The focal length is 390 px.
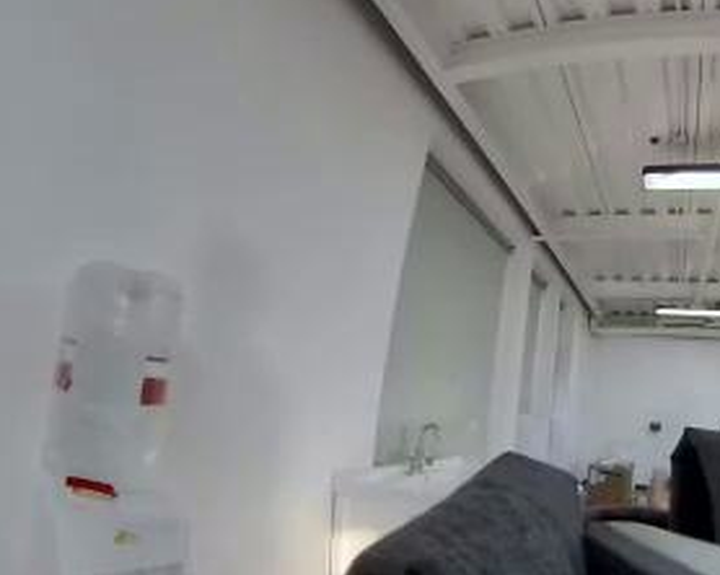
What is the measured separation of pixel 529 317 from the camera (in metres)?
3.571

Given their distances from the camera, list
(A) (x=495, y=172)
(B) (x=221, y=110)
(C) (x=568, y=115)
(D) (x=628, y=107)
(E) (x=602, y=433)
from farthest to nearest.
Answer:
(E) (x=602, y=433) → (A) (x=495, y=172) → (C) (x=568, y=115) → (D) (x=628, y=107) → (B) (x=221, y=110)

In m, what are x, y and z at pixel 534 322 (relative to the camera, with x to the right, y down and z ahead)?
(1.722, 0.335, 3.672)

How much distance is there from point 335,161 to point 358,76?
0.429 m

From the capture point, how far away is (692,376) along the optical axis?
3.388 m

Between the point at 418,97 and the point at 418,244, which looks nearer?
the point at 418,97

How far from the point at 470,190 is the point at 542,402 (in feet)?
7.891

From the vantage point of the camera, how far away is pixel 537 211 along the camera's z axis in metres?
2.883

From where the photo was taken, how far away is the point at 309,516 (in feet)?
4.657

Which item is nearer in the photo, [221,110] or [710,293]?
[221,110]

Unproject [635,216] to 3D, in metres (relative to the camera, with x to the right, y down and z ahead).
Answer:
(2.207, -0.685, 2.694)

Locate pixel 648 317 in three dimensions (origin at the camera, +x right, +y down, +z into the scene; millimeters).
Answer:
(3492, 302, 3909)

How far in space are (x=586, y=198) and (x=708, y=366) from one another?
9.444ft

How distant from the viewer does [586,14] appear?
1.404m

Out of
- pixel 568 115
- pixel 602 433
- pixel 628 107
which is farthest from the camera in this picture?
pixel 602 433

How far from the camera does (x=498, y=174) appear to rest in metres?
2.717

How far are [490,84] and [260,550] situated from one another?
241.1cm

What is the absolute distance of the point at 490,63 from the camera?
1.687 m

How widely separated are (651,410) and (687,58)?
4.094 m

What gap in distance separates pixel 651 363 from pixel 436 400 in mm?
3363

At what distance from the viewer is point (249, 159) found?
136.1cm

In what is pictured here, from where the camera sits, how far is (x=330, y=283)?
5.264ft

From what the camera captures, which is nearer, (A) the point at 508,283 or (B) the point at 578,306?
(A) the point at 508,283
